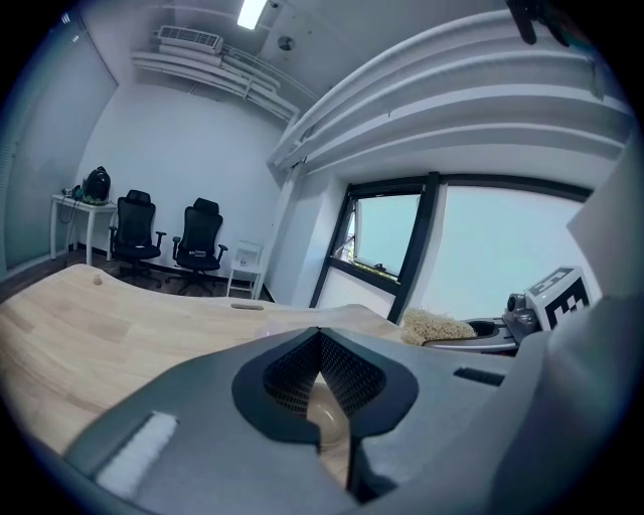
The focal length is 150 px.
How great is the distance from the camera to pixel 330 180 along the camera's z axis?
155.3 cm

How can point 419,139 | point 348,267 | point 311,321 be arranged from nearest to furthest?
1. point 311,321
2. point 419,139
3. point 348,267

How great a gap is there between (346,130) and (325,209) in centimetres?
79.7

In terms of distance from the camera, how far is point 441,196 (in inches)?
36.39

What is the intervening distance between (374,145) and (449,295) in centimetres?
131.2

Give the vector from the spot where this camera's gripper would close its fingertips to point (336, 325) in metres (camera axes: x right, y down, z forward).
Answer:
(0.054, 0.232, 0.466)

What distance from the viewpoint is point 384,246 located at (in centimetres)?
143.9

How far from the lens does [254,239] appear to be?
2.277 metres

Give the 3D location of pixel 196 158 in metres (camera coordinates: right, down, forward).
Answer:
(-1.710, -1.325, 1.536)

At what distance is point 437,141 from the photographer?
68.0 cm

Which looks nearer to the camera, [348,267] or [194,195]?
[348,267]

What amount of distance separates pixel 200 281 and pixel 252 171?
176.8cm

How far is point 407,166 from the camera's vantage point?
1002 millimetres

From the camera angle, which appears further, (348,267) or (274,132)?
(274,132)

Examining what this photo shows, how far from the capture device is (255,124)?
6.038ft

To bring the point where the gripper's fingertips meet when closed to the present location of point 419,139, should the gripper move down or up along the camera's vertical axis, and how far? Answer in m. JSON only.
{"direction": "up", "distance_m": 0.845}

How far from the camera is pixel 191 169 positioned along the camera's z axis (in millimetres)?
1539

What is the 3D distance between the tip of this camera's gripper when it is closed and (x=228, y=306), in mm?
493

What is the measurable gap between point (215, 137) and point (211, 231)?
1.392 m

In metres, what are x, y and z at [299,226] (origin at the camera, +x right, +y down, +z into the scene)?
(-0.275, -0.350, 1.888)

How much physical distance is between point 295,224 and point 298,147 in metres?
0.967

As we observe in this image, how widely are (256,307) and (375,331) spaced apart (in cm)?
50.8

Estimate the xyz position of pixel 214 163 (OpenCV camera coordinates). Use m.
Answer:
(-1.500, -1.289, 1.704)

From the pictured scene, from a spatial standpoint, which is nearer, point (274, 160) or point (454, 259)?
point (454, 259)

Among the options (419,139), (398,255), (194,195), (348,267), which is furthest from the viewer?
(194,195)

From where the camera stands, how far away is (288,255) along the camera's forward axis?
1.959 metres

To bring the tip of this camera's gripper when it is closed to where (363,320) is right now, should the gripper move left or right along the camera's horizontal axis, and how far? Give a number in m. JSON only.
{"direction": "right", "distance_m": 0.200}
